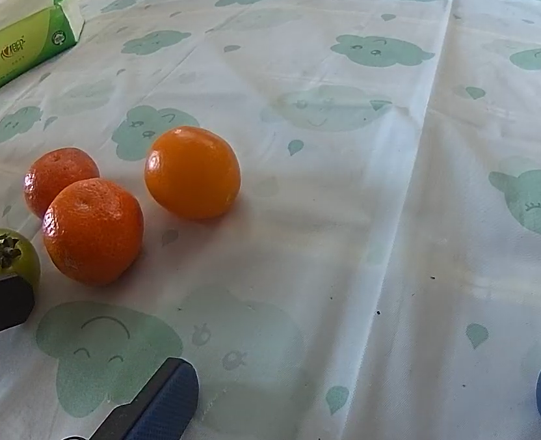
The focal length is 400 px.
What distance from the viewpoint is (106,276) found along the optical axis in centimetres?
13.8

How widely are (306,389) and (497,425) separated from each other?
0.188 feet

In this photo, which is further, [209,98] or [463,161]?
[209,98]

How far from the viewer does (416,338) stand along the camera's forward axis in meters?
0.112

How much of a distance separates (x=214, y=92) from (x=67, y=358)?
162 millimetres

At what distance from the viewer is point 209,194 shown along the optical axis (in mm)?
146

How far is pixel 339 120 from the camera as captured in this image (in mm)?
188

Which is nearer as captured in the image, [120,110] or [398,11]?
[120,110]

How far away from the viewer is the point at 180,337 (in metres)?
0.129

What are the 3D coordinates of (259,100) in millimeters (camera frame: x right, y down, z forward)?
(-8, -64, 211)

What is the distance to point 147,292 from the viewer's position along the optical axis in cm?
14.4

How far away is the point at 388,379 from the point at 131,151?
0.167 m

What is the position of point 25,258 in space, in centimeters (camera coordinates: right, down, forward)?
(-10.4, 1.3, 14.3)

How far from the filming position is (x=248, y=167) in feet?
0.578

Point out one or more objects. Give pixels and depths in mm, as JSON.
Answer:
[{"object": "table", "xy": [495, 131], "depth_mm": 167}]

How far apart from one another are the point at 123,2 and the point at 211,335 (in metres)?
0.473

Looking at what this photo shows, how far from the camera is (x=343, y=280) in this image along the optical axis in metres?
0.131

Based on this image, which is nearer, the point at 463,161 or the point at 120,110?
the point at 463,161
